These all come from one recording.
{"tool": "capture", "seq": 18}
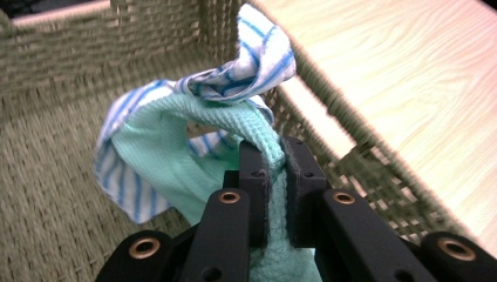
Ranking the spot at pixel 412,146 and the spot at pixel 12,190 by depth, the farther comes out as the spot at pixel 412,146.
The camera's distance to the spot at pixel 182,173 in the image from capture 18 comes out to 6 inches.
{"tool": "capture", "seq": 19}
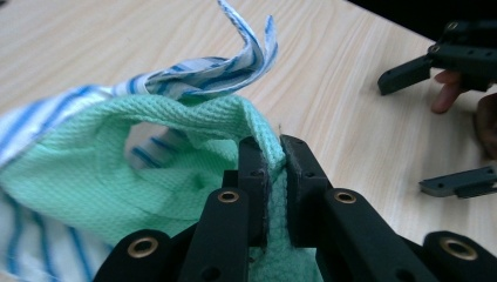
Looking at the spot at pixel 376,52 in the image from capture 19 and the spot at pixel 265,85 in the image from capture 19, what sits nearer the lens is the spot at pixel 265,85 in the image from capture 19.
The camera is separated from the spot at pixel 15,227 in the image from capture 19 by 5 inches.
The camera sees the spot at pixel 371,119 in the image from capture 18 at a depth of 12 inches.
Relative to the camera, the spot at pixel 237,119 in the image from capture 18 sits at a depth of 4 inches.
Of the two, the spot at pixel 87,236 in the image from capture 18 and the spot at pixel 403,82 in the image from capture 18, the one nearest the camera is the spot at pixel 87,236 in the image from capture 18.
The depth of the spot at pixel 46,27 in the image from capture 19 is 8 inches.
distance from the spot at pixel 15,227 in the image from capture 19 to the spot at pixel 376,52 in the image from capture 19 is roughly 12 inches
